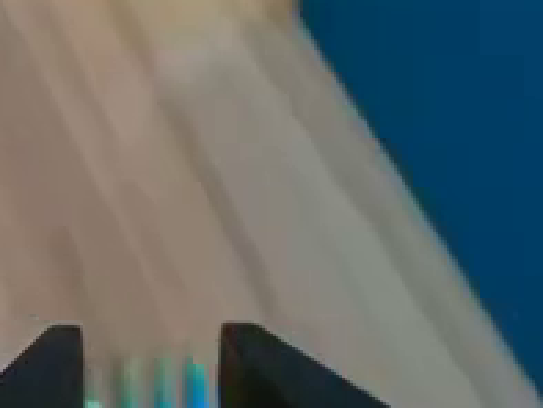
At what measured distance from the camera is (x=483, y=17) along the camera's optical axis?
0.183 metres

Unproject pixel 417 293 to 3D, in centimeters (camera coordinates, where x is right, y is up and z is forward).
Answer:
(2.9, -1.9, 19.7)

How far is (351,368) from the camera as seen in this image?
0.178 metres

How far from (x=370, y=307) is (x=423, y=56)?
0.175ft

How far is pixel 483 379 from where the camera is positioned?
19.4 cm

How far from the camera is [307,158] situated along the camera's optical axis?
201 millimetres

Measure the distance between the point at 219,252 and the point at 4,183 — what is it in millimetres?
44

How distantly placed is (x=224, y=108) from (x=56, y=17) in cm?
4.1

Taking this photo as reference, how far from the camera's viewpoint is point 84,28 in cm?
18.7

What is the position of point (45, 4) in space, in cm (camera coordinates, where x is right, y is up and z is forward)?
(-4.8, 4.3, 18.5)

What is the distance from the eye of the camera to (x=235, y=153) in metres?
0.191

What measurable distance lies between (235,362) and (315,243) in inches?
3.61

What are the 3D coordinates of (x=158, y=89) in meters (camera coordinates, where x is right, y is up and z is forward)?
(-0.024, 0.024, 0.189)

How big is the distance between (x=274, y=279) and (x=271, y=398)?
0.091m

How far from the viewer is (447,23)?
0.190m

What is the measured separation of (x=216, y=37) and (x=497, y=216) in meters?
0.071

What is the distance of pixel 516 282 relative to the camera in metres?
0.195

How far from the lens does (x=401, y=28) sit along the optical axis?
0.654ft
